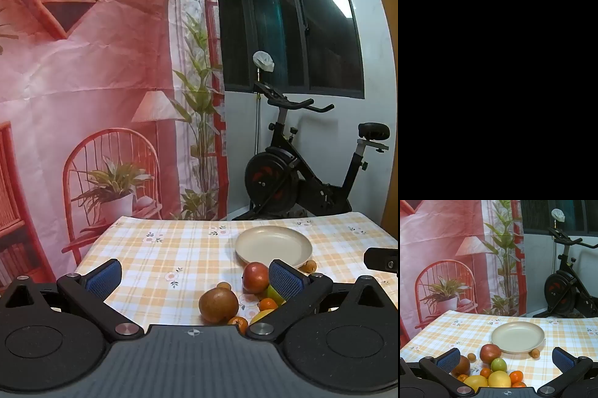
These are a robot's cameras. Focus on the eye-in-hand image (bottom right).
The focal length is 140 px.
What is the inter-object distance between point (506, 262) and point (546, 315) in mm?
895

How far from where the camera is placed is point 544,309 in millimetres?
1834

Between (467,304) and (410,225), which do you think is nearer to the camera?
(410,225)

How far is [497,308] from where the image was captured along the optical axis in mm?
1142

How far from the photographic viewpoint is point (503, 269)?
1098 millimetres

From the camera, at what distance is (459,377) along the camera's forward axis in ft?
1.087

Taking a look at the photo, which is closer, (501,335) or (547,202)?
(501,335)

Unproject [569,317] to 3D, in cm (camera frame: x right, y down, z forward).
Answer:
(83.8, 20.1, 153.6)

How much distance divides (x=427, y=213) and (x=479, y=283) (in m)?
0.610

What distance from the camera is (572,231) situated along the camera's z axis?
1.564m

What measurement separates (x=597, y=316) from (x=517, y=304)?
0.770 m

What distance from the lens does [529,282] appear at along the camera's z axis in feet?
5.482

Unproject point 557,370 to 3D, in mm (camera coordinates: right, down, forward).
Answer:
(167, 202, 344)

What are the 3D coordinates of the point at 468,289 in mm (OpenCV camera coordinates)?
(-210, -70, 952)

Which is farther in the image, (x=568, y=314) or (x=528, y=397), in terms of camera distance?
(x=568, y=314)

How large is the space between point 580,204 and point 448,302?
188.7cm

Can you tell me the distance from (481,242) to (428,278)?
0.427 meters

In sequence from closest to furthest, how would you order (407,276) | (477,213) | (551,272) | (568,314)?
(407,276), (477,213), (568,314), (551,272)

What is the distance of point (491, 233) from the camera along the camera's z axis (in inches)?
37.38

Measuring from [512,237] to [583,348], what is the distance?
962 millimetres

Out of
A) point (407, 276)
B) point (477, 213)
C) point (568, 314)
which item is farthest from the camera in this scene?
point (568, 314)

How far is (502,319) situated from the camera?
0.686 meters

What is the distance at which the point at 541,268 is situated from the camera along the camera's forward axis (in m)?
1.690
